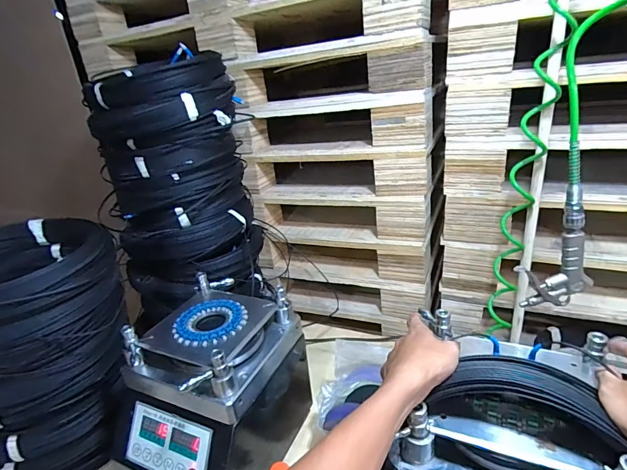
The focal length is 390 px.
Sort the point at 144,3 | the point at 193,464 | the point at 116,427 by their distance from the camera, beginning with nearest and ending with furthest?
1. the point at 193,464
2. the point at 116,427
3. the point at 144,3

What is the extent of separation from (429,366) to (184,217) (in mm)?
652

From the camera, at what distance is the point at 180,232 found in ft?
2.884

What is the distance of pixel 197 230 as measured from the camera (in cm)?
89.4

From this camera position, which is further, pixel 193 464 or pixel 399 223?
pixel 399 223

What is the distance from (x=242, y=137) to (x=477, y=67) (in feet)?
1.933

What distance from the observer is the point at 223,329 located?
60.4cm

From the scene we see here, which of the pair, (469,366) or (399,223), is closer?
(469,366)

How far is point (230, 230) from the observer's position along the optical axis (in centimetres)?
92.2

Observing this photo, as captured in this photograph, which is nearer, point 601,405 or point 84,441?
point 601,405

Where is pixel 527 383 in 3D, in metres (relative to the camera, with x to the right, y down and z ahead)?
(0.220, 0.152, 0.406)

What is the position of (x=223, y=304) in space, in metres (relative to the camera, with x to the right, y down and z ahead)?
(-0.158, 0.121, 0.676)

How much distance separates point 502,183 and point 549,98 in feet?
0.635

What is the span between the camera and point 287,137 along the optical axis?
1405 mm

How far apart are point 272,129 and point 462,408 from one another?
1.137m

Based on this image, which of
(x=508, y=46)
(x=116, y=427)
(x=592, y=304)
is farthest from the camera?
(x=592, y=304)

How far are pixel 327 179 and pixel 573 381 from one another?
0.896m

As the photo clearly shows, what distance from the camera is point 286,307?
0.671 metres

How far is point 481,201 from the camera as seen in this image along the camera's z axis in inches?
34.20

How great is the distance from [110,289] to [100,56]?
34.76 inches

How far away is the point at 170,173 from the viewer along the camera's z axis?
2.719ft

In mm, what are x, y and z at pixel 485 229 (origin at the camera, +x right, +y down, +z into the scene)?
(387, -13, 884)

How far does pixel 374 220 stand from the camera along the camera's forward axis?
1012mm
